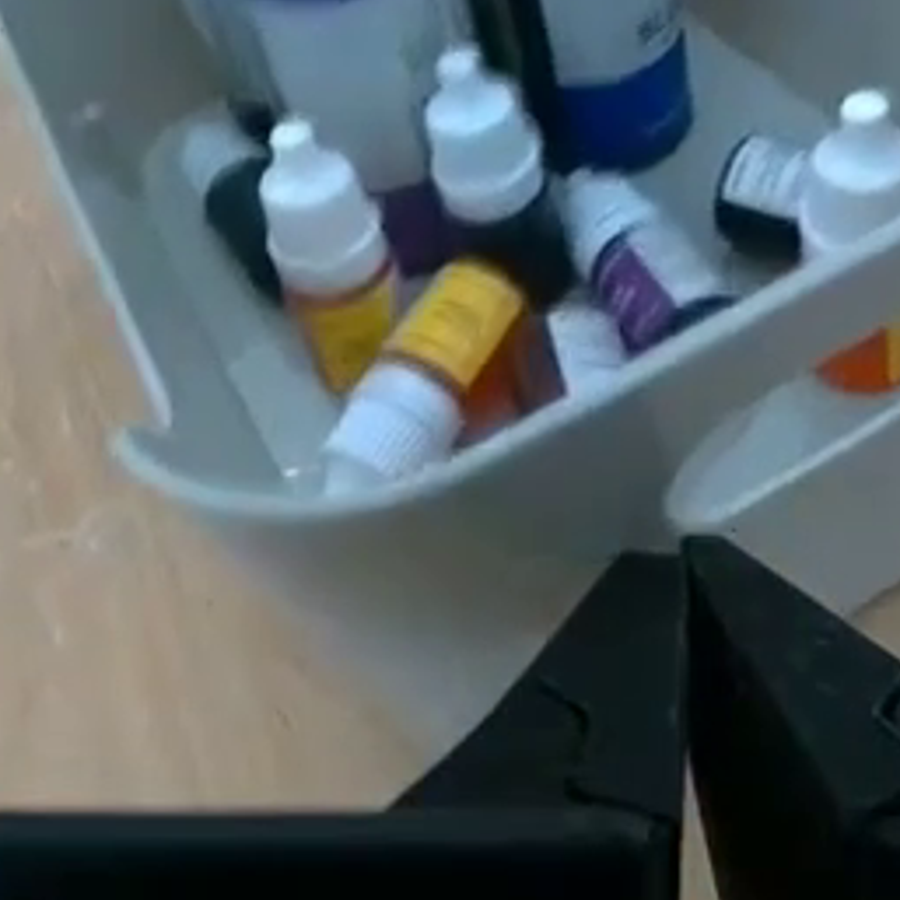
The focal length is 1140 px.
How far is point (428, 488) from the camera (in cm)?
9.1
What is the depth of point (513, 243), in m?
0.182
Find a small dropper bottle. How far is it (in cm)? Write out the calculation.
Position in the image: (488, 173)
Edges: (455, 51), (524, 290)
Size in pixels = sqrt((524 - 455)^2 + (290 - 51)^2) = 249 px
Actual size: about 3.9 cm
Distance from the camera = focal length * actual size / size in pixels = 1140 * 3.9 / 249 = 17.9 cm
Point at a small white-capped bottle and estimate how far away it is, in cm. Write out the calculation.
Position in the image: (327, 232)
Edges: (275, 268), (384, 232)
Size in pixels = sqrt((384 - 275)^2 + (268 - 232)^2) = 115 px
Actual size: about 1.8 cm
Distance from the camera = focal length * actual size / size in pixels = 1140 * 1.8 / 115 = 17.8 cm
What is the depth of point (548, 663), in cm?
7.7
